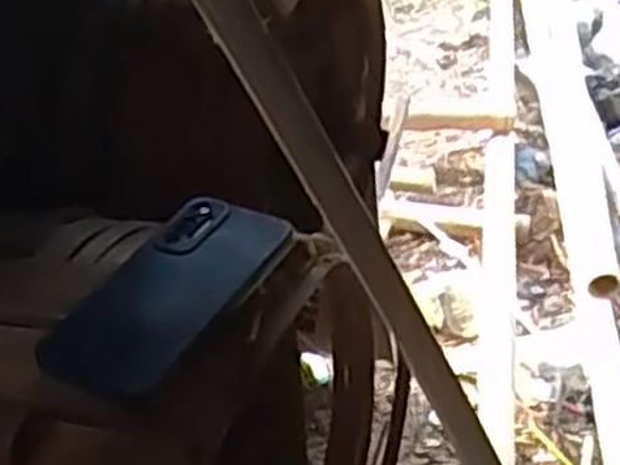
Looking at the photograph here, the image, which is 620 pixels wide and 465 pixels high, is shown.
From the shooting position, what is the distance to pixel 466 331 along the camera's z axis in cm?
195.8

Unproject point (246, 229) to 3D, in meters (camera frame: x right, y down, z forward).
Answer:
(-0.039, -0.001, 0.557)

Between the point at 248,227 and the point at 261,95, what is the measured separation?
35.3 cm

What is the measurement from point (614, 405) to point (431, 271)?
21.77 inches

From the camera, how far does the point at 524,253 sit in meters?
2.167

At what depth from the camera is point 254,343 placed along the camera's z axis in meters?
0.497

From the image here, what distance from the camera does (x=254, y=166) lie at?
0.780 metres

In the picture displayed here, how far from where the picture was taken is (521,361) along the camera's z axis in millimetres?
1874

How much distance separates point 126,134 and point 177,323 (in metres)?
0.309

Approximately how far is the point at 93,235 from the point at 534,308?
156.1cm

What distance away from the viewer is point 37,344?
19.65 inches

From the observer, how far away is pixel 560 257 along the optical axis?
2155mm

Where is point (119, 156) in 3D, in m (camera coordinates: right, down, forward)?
(-0.159, -0.062, 0.761)

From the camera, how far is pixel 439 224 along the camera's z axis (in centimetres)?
231.9

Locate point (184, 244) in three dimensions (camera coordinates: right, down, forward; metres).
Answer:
(-0.076, 0.008, 0.550)

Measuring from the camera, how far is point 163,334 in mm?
479
